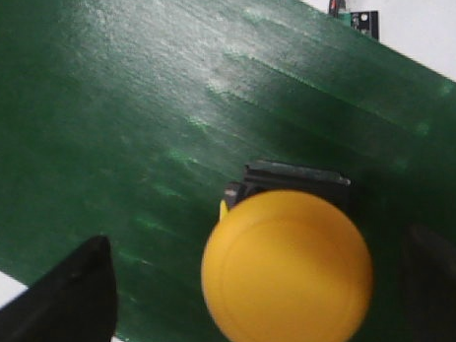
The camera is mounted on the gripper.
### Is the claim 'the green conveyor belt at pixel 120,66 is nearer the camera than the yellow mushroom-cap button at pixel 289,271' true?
no

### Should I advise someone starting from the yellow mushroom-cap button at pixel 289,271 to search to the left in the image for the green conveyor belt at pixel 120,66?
yes

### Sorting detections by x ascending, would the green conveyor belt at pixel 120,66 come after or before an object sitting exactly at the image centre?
before

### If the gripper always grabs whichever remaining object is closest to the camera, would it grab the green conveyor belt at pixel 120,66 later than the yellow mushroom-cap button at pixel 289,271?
yes

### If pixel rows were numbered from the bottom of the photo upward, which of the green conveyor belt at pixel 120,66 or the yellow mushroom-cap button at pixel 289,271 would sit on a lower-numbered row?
the yellow mushroom-cap button

